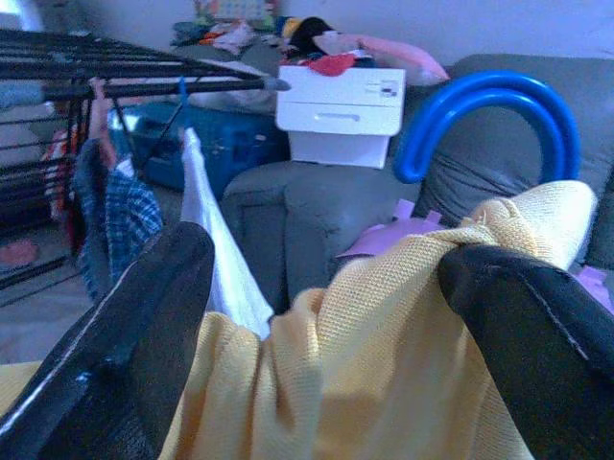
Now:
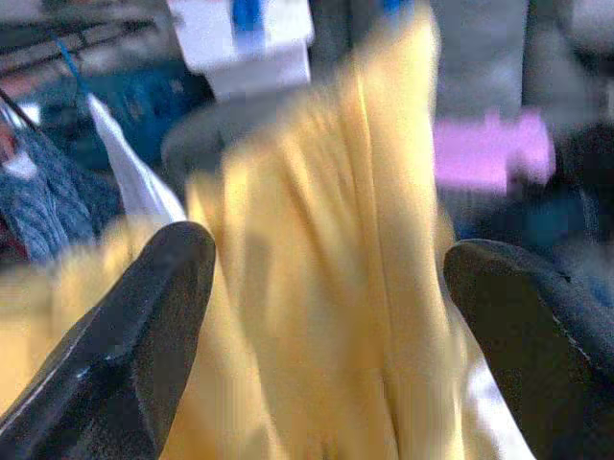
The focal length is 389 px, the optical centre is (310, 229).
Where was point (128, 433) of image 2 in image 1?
on the gripper
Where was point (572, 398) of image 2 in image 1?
on the gripper
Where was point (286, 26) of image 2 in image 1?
[375, 115]
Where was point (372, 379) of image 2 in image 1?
out of view
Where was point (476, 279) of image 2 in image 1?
on the gripper
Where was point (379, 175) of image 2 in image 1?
hidden
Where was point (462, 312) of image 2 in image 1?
on the gripper
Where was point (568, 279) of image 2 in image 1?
on the gripper
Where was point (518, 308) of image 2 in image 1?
on the gripper
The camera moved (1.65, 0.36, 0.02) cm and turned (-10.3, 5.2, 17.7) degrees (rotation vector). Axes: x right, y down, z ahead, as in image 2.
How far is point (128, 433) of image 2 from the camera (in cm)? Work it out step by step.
Match in image 1: it moves with the camera, so can't triangulate
Estimated depth ~ 6.0 cm
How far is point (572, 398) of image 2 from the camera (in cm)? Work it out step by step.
Match in image 1: it moves with the camera, so can't triangulate
Estimated depth ~ 6.2 cm
